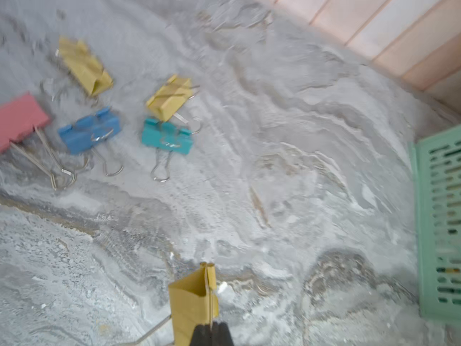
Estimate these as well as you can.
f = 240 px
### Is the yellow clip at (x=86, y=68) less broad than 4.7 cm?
Yep.

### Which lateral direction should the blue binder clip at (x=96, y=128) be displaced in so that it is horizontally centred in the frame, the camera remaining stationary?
Right.

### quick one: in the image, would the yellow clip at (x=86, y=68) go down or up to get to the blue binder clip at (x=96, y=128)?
Down.

